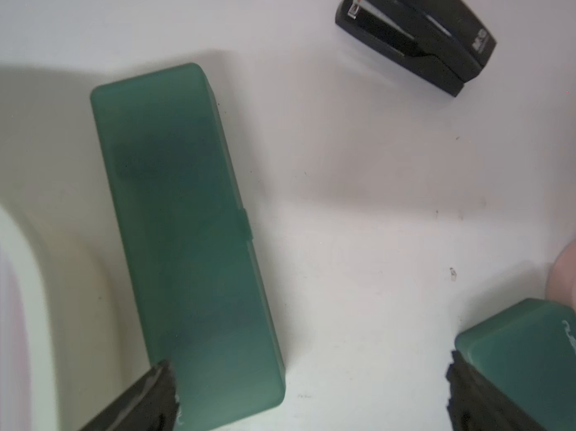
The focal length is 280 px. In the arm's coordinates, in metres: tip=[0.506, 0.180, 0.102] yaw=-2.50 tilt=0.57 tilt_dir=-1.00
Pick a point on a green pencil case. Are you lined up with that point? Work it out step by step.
Green pencil case: pixel (182, 246)
Going straight down, the gripper lands at: (299, 317)
Offset right in the image ≈ -0.070 m
Offset up in the image ≈ 0.041 m
Image right, in the arm's axes = (cos(yaw), sin(yaw)) = (cos(-2.50), sin(-2.50)) = (-0.801, -0.598)
Image up, in the arm's axes = (-sin(yaw), cos(yaw)) = (0.598, -0.801)
Move = offset right × image right + offset up × image up = -0.070 × (-0.801, -0.598) + 0.041 × (0.598, -0.801) = (0.081, 0.009) m
Target = tip + move = (0.506, 0.180) + (0.081, 0.009) = (0.587, 0.189) m
Length of the move = √(0.081² + 0.009²) = 0.081 m
Lined up (within 0.02 m)? 0.081 ≥ 0.02, so no
